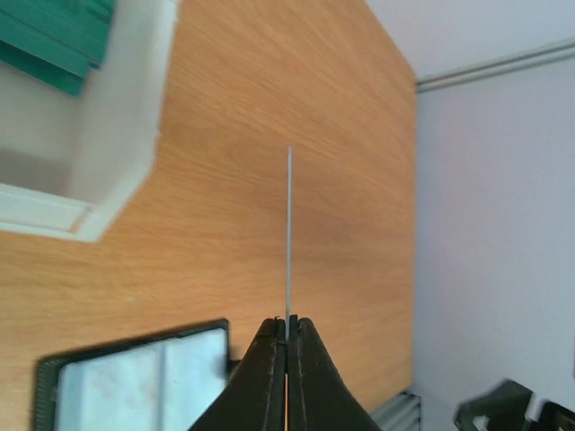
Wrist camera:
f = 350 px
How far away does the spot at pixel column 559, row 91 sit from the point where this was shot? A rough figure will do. roughly 691 mm
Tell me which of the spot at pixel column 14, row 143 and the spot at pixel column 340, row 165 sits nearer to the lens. the spot at pixel column 14, row 143
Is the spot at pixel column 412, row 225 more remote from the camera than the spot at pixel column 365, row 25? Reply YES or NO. YES
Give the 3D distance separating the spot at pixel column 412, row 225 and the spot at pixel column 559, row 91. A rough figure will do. roughly 386 mm
